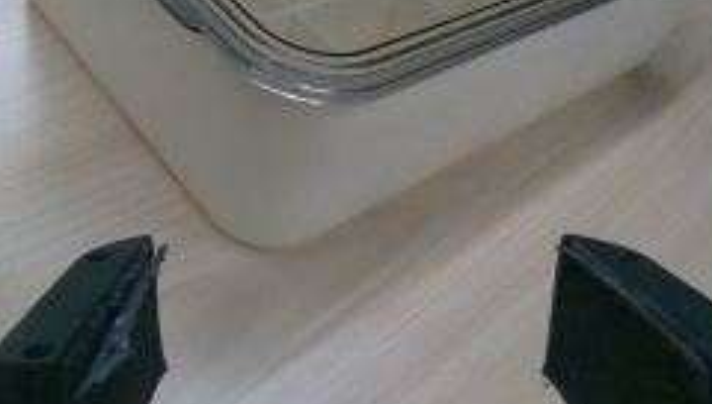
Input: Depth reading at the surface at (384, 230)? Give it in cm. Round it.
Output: 24 cm.
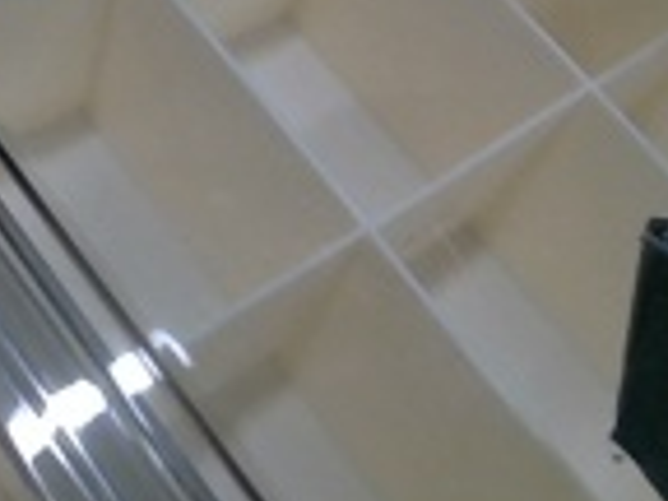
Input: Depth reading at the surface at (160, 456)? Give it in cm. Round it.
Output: 9 cm.
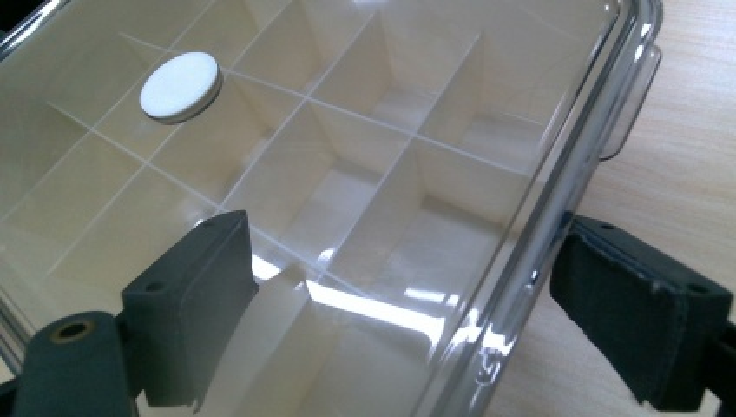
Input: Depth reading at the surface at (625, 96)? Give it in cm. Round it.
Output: 10 cm.
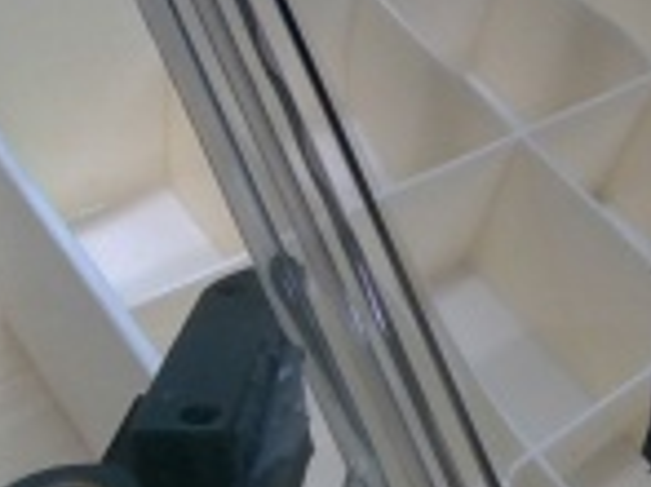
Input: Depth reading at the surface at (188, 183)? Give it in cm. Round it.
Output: 25 cm.
